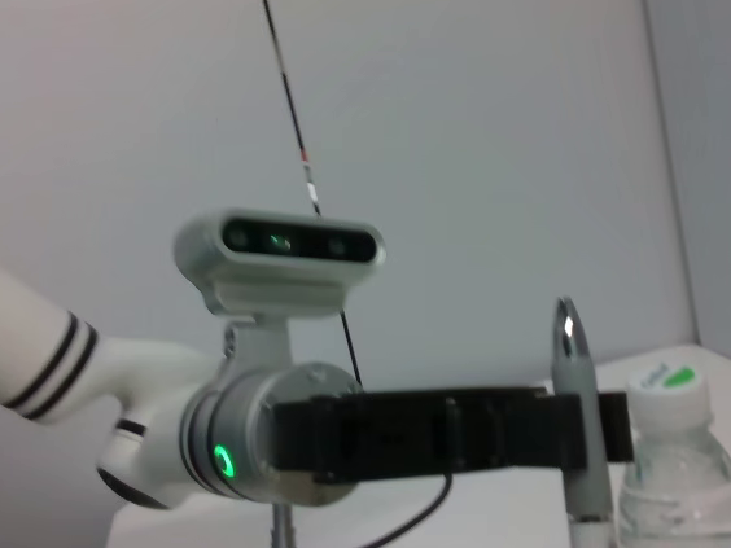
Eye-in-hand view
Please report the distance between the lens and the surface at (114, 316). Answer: Estimated at 74.8cm.
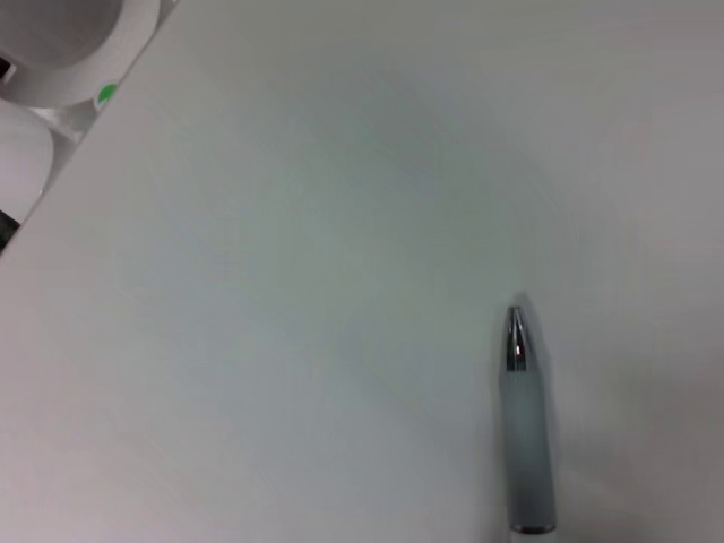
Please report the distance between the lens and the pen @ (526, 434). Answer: Estimated at 17.2cm.
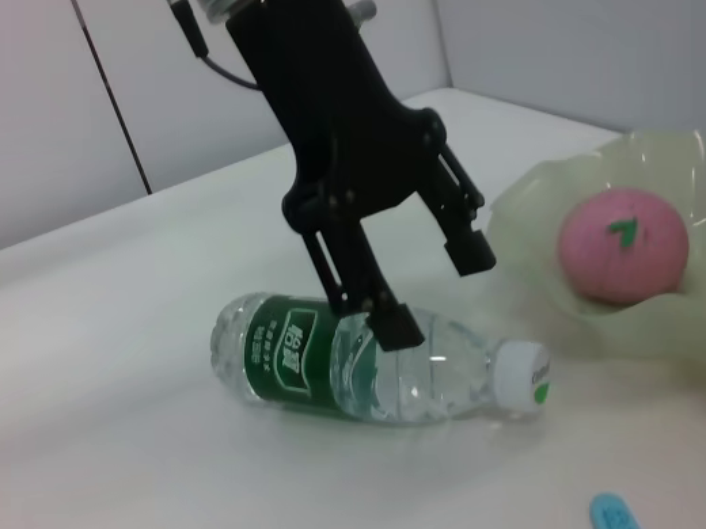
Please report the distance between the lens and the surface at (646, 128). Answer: Estimated at 65.3cm.
